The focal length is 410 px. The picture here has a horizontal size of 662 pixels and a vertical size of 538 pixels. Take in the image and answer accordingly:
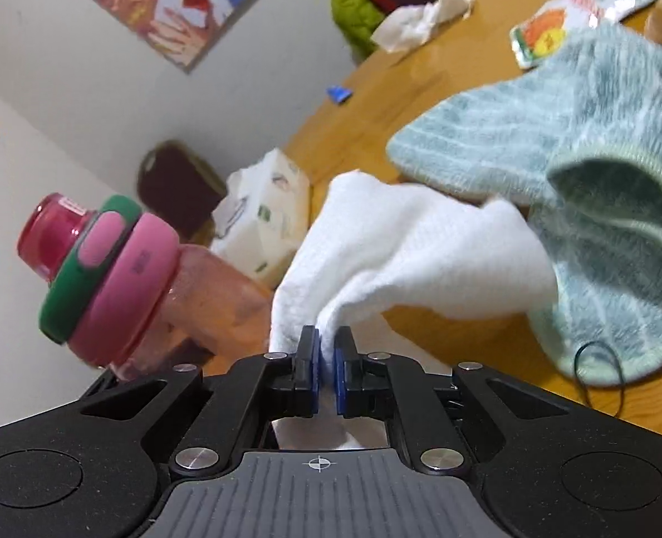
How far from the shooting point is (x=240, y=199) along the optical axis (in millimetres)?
419

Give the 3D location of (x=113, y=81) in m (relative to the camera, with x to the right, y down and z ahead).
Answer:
(-0.945, -0.801, 1.487)

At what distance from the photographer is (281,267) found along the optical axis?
387 millimetres

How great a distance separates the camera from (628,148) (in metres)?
0.104

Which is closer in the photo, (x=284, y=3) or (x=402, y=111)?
(x=402, y=111)

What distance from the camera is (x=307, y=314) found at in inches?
5.32

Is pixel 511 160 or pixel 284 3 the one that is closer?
pixel 511 160

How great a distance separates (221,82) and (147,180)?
0.591 metres

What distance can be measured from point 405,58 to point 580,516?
0.585 m

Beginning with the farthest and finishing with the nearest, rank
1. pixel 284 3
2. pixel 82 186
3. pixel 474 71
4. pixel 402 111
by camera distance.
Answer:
pixel 82 186 > pixel 284 3 > pixel 402 111 > pixel 474 71

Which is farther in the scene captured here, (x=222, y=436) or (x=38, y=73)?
(x=38, y=73)

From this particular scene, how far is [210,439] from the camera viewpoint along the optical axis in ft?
0.208

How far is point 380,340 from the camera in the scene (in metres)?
0.144

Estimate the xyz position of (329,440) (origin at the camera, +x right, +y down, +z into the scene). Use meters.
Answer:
(0.000, 0.049, 0.112)

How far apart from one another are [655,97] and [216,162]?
181.1 cm

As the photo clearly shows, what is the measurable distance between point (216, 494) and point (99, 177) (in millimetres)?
2122

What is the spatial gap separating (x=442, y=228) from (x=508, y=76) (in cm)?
23.9

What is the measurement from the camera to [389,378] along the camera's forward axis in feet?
0.287

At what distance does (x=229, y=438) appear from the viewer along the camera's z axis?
64 millimetres

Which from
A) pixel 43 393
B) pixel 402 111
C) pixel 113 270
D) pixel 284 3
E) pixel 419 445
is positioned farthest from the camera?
pixel 284 3

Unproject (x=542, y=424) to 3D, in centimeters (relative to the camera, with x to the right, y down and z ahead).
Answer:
(3.8, 2.9, 6.5)

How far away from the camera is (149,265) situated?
0.152 meters

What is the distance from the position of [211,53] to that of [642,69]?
64.97 inches
